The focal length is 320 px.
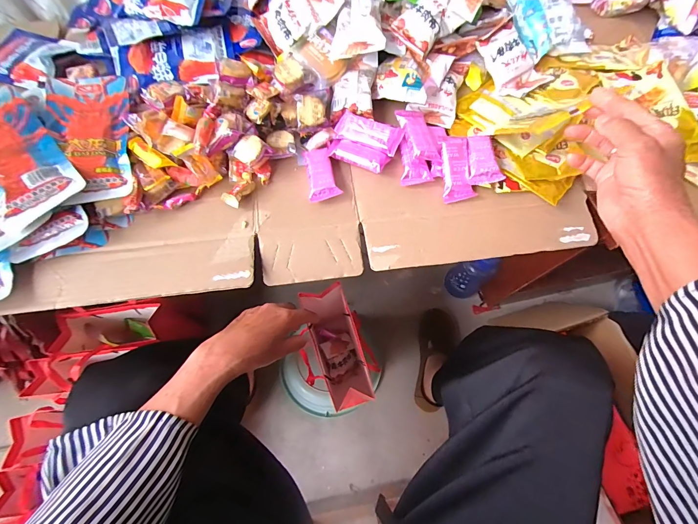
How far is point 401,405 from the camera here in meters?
0.788

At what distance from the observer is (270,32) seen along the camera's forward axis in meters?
0.502

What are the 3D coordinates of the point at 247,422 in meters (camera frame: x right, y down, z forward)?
(-0.243, 0.382, 0.760)

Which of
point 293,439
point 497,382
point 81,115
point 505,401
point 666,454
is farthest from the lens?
point 293,439

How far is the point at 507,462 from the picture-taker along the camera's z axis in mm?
343

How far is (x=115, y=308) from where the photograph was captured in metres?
0.630

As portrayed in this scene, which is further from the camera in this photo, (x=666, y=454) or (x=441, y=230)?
(x=441, y=230)

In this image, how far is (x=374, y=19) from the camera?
454 mm

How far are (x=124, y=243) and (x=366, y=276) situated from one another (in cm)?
59.3

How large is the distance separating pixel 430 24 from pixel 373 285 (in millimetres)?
609

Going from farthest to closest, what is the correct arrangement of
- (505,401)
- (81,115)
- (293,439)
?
(293,439)
(81,115)
(505,401)

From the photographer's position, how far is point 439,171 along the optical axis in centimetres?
46.0

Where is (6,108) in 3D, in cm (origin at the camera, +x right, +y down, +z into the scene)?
(-47.3, -21.2, 44.1)

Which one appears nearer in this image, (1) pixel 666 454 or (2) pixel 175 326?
(1) pixel 666 454

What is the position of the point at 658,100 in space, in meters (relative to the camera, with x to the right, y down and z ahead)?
(0.482, -0.251, 0.496)

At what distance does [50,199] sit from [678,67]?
0.935 m

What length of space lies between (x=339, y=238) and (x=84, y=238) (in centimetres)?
33.0

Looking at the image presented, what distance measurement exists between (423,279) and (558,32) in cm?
59.9

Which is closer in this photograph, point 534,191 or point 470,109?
point 534,191

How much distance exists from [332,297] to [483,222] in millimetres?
280

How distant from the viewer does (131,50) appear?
511 millimetres

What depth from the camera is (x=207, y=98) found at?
0.477m

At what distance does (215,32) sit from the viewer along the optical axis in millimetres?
508
